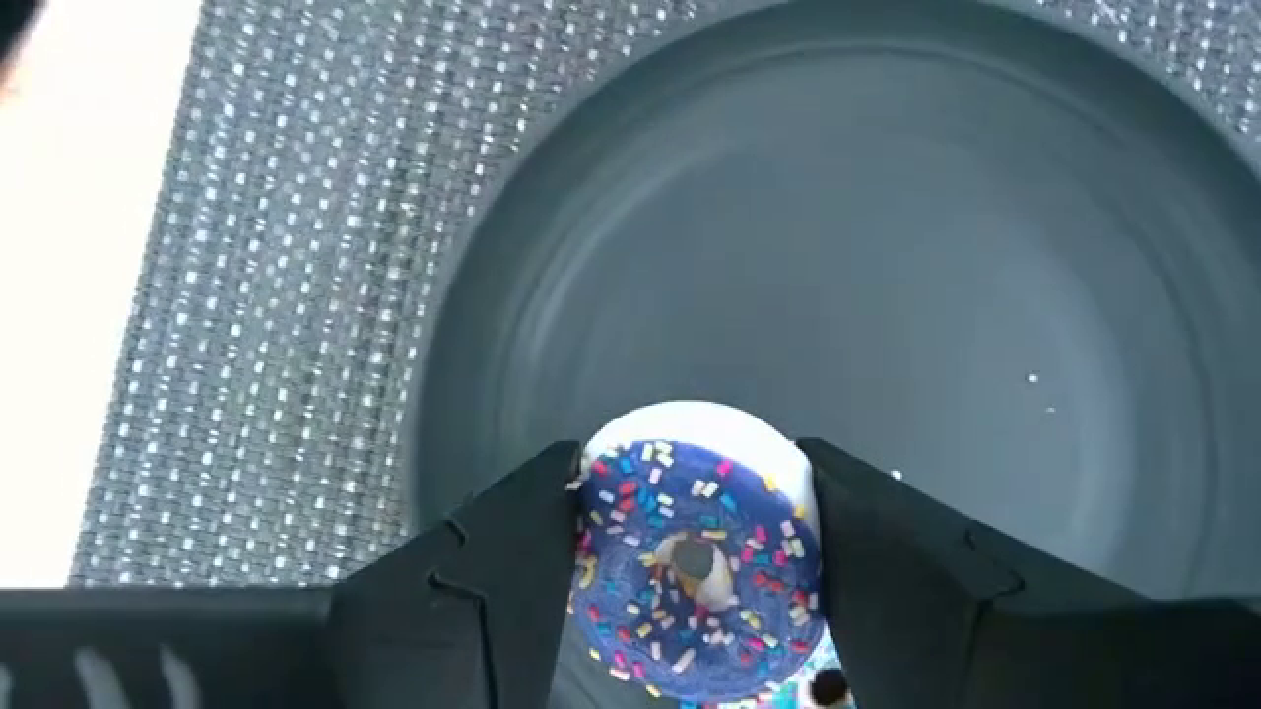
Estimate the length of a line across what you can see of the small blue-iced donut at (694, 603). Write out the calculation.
Physical size ≈ 3.5 cm
Opposite edges: (578, 552), (818, 552)
Size in pixels = 818 - 578 = 240 px
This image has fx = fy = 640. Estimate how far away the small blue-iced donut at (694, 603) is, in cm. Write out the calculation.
Depth = focal length · physical size / size in pixels = 640 · 3.5 / 240 = 9.3 cm
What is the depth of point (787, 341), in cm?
14.6
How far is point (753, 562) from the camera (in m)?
0.089
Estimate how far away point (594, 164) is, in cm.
13.8
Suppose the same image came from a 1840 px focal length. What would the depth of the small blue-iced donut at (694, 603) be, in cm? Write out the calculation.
Depth = focal length · physical size / size in pixels = 1840 · 3.5 / 240 = 26.8 cm
